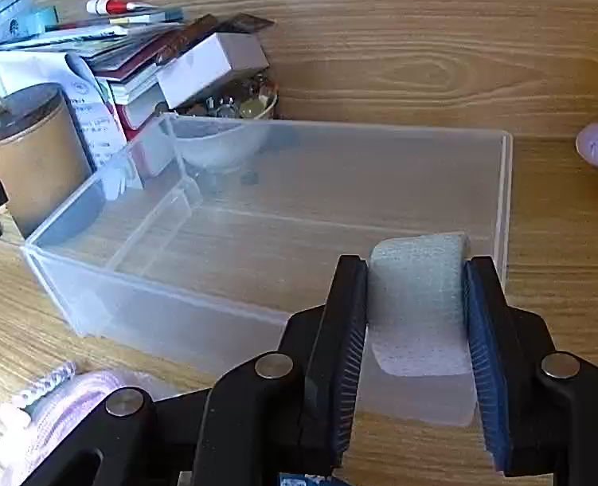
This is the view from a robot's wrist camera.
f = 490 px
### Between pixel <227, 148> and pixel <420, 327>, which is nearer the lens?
pixel <420, 327>

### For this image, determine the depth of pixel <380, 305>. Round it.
about 0.12 m

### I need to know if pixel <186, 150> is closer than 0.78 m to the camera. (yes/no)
yes

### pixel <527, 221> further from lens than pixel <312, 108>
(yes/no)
no

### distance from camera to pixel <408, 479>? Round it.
about 0.21 m

